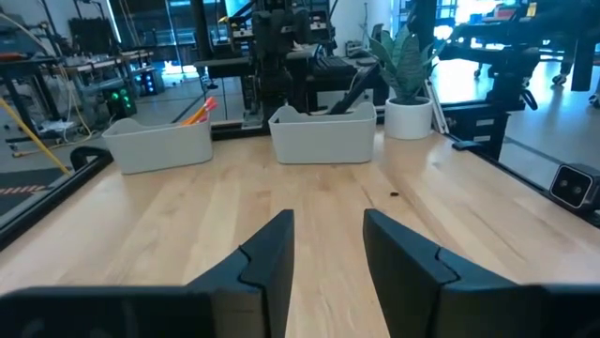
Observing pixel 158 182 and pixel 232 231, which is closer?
pixel 232 231

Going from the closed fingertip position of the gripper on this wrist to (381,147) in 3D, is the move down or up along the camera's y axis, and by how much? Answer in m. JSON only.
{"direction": "up", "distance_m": 0.067}

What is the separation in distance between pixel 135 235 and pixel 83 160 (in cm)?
35.4

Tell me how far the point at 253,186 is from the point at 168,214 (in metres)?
0.136

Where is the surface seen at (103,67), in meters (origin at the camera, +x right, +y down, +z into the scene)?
(-3.041, -1.595, 4.592)

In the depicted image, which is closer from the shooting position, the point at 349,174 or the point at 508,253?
the point at 508,253

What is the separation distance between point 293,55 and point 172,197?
2.548 feet

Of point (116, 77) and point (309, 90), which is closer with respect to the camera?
point (309, 90)

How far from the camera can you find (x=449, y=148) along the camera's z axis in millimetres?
581

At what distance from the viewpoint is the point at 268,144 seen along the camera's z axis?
0.685 meters

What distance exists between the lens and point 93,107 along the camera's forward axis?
14.134 feet

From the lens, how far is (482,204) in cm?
40.3

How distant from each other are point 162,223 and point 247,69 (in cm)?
83.9

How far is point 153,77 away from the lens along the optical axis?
5.372 m

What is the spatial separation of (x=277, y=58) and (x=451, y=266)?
0.649 meters

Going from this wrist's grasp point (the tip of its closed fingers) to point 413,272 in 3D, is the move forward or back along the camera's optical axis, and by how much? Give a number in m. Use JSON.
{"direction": "back", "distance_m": 0.041}

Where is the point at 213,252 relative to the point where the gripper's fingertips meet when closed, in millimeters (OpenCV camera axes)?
(-116, 76, 249)

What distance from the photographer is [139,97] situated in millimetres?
5463

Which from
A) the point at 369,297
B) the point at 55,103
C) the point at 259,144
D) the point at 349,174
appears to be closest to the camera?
the point at 369,297

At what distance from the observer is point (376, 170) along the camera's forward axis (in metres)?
0.524

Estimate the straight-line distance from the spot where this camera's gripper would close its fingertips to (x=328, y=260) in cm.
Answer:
23.4

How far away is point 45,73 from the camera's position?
3787 millimetres

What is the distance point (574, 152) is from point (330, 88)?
223.3 cm

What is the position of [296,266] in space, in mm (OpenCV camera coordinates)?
(-6, 101, 326)

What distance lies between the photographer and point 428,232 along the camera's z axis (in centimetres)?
36.0

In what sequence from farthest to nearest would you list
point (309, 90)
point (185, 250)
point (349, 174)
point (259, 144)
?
point (309, 90), point (259, 144), point (349, 174), point (185, 250)

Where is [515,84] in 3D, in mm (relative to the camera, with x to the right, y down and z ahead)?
(532, -219, 751)
